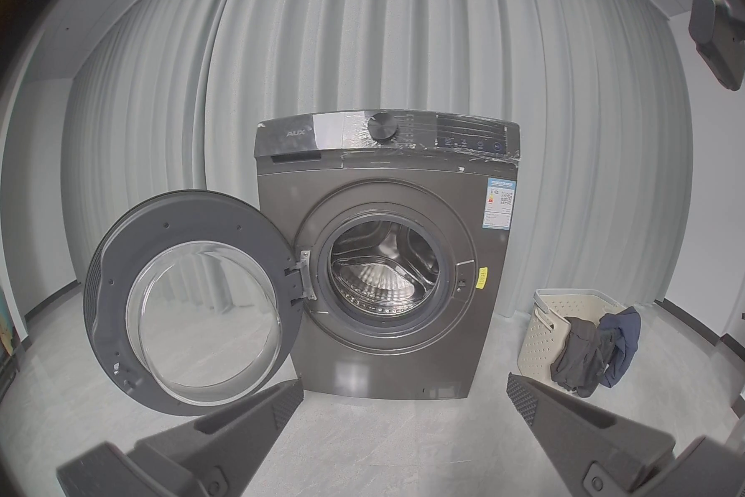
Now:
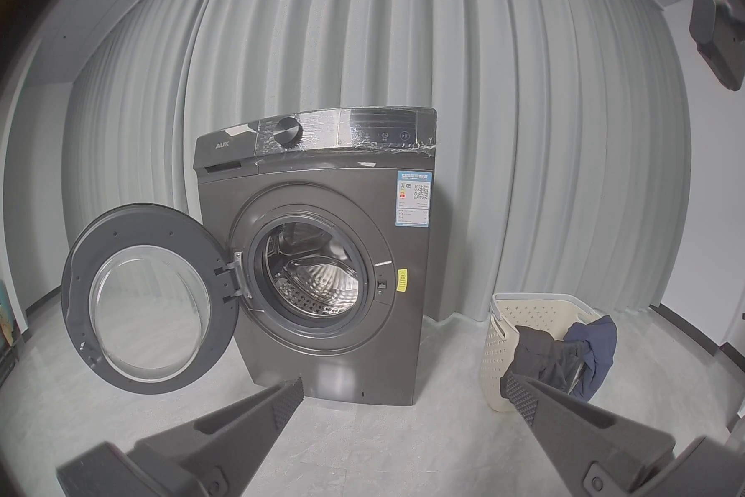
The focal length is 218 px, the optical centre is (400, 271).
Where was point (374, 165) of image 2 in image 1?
[464, 169]
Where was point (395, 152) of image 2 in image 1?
[488, 160]
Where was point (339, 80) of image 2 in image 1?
[379, 80]
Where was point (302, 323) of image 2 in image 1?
[369, 323]
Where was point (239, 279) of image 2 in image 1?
[304, 280]
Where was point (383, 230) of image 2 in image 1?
[470, 231]
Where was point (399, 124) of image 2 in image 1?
[492, 134]
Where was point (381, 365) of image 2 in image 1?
[448, 360]
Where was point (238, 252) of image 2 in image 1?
[305, 251]
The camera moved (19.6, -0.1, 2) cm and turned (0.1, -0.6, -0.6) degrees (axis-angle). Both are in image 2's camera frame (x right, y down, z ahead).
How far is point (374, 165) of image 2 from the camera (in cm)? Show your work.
Same point in image 1: (464, 169)
Lens distortion: too large to triangulate
Depth by eye ≈ 39.4 cm
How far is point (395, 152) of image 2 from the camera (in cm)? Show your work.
Same point in image 1: (488, 160)
Lens distortion: too large to triangulate
Depth by eye ≈ 38.0 cm
